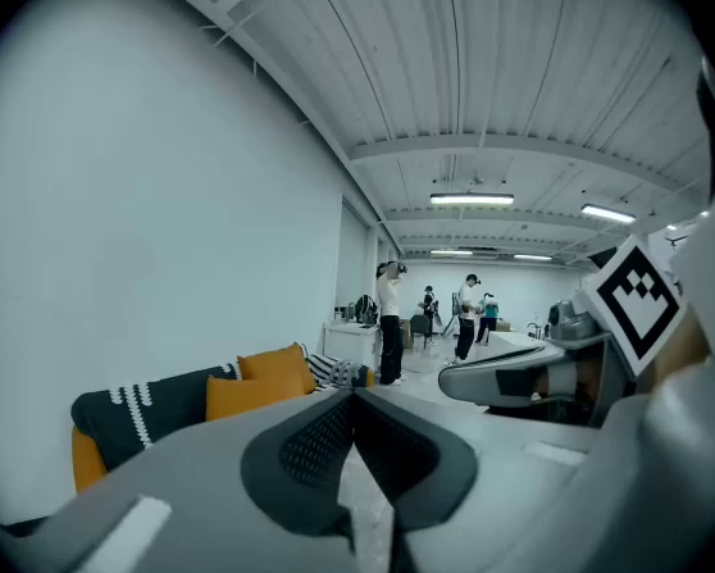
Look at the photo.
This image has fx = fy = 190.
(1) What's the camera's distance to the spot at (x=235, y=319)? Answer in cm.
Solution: 107.1 centimetres
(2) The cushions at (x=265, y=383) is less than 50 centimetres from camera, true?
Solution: no
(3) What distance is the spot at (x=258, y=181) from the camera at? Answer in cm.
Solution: 118.1 centimetres
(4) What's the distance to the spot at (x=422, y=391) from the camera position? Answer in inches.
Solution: 86.8 inches
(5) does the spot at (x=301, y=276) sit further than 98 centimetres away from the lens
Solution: yes
